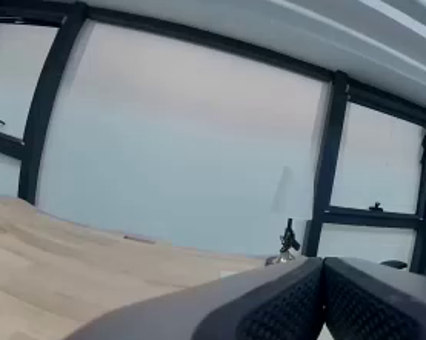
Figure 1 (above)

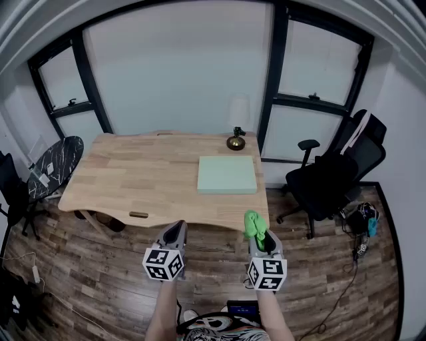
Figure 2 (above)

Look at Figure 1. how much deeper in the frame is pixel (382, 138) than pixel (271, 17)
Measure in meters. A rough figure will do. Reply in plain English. Close to 0.3 m.
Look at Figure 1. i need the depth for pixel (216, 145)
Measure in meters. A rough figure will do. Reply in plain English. Pixel (216, 145) sits about 1.3 m away.
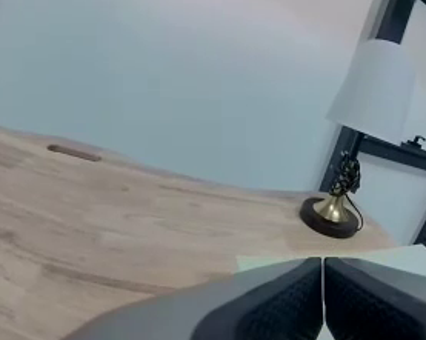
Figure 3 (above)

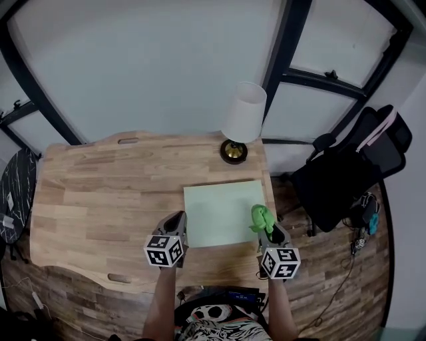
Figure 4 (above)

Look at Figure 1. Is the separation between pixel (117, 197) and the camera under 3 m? yes
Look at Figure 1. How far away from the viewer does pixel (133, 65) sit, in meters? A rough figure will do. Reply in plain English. Close to 1.3 m.
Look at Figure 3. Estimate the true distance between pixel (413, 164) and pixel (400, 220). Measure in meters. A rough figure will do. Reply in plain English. Just about 0.4 m.
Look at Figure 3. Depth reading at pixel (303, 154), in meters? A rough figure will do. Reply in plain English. I'd say 0.9 m.
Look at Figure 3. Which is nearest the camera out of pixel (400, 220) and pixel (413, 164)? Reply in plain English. Should be pixel (413, 164).
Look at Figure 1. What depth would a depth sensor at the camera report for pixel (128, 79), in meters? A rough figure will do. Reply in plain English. I'd estimate 1.3 m.
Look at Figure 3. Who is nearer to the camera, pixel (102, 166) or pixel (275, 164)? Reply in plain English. Pixel (102, 166), I think.
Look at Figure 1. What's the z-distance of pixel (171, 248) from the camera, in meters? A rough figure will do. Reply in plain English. Around 0.9 m.
